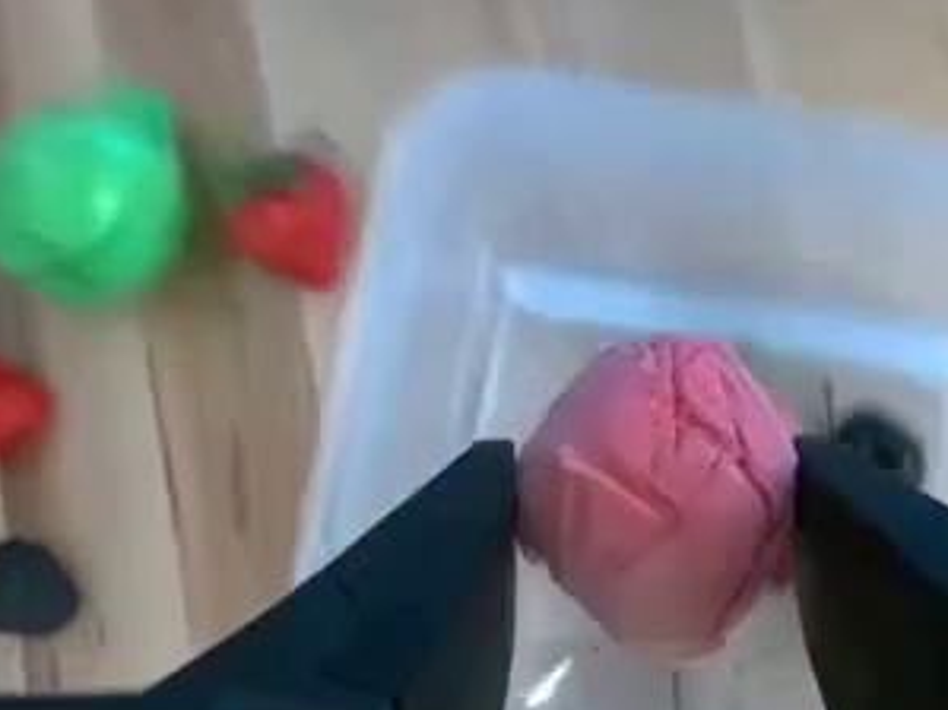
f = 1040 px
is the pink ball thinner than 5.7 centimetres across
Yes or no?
yes
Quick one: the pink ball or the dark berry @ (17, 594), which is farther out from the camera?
dark berry
